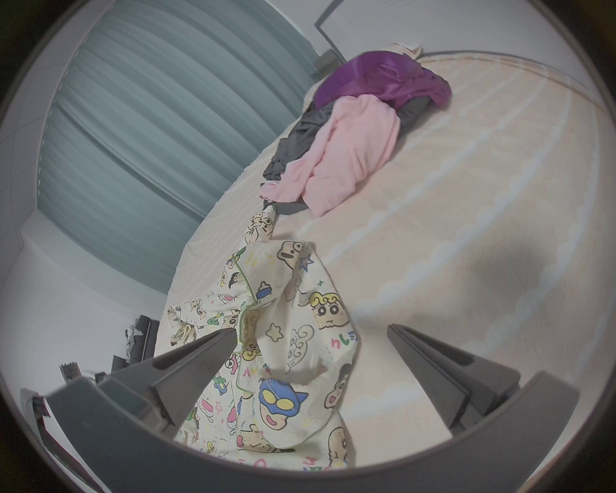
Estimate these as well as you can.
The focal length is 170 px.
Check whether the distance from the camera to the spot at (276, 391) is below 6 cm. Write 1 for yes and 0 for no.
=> 0
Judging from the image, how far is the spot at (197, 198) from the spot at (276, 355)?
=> 165.9 cm
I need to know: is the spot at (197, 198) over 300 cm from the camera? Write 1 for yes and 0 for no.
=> 0
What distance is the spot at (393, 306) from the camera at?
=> 12.7 cm
